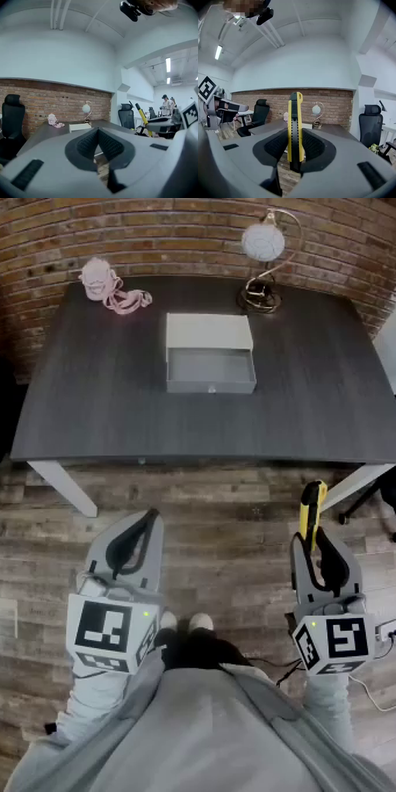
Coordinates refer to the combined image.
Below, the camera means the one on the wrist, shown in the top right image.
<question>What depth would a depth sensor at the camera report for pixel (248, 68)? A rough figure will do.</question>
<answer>About 1.79 m.</answer>
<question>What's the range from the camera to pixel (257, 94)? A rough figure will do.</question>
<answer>I'd estimate 1.60 m.</answer>
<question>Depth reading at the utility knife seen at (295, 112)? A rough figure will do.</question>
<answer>Close to 0.12 m.</answer>
